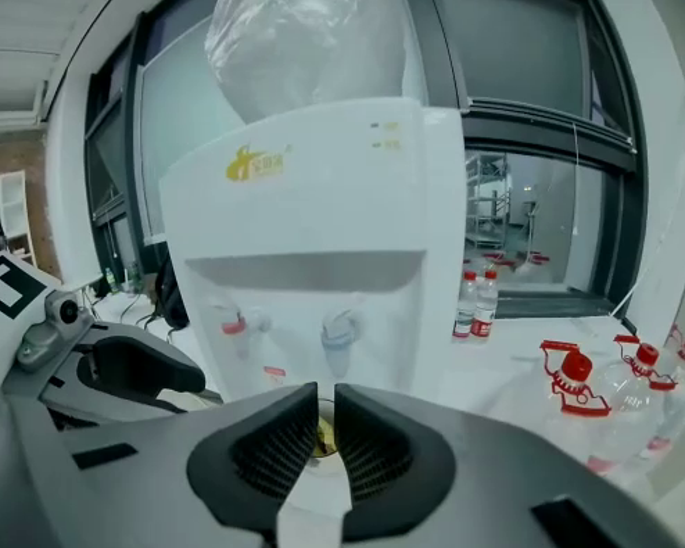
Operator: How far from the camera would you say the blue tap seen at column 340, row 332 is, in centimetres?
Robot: ~21 cm
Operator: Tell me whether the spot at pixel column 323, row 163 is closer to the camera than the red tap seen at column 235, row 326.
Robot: yes
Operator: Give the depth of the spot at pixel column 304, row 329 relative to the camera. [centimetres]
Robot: ~23 cm
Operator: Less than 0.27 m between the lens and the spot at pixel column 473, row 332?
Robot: no
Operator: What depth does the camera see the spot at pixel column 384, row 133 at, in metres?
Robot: ~0.12 m
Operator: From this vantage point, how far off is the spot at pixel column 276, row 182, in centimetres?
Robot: ~15 cm
